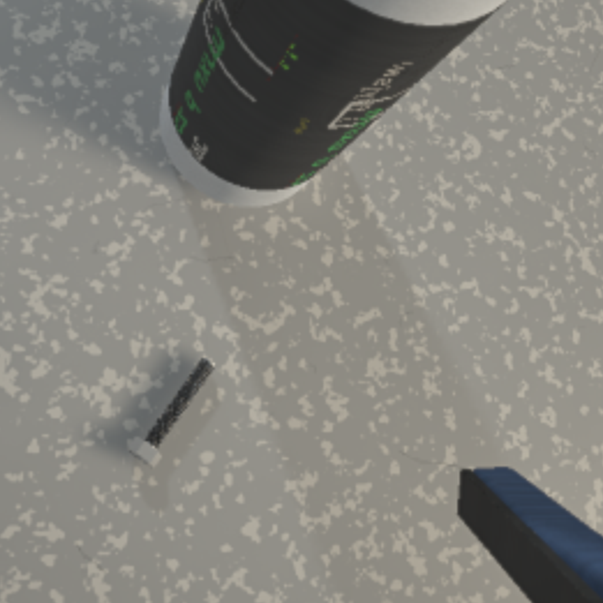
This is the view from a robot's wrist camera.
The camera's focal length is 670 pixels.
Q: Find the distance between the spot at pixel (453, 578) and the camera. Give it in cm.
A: 20.9
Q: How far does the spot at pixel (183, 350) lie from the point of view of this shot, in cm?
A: 19.1
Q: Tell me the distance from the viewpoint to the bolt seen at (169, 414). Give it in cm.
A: 18.1
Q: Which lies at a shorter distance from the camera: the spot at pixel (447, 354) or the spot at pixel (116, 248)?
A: spot at pixel (116, 248)
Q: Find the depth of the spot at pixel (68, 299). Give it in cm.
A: 18.1
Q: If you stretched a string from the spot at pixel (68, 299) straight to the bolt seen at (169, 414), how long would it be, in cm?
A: 4.3
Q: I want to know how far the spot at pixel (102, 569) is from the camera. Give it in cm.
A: 17.2
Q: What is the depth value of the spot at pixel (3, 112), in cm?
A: 18.3
